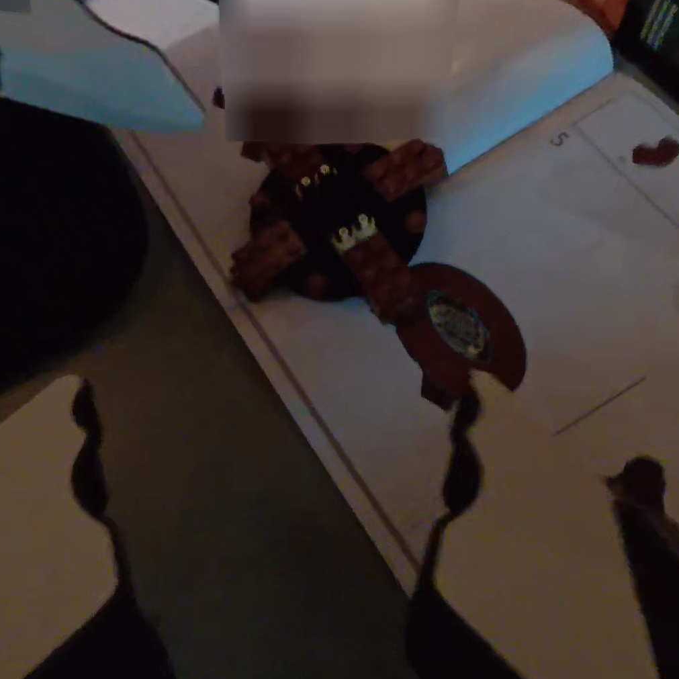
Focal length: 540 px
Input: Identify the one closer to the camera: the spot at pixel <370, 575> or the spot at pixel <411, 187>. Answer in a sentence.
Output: The closer one is the spot at pixel <370, 575>.
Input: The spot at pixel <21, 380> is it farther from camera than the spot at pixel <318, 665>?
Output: Yes.
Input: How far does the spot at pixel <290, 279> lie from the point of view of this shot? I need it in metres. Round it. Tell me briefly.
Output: Somewhere near 0.20m.
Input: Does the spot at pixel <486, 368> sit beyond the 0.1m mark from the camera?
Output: Yes.
